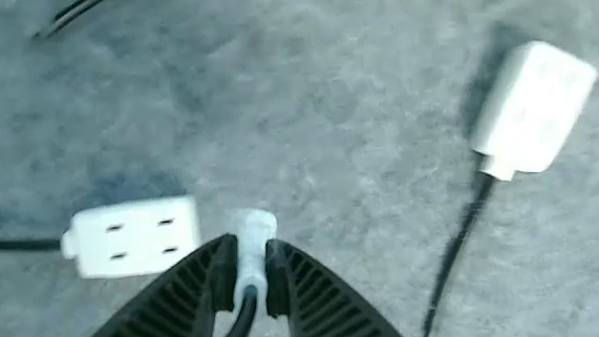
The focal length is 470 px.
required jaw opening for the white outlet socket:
3.0 cm
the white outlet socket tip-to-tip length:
6.0 cm
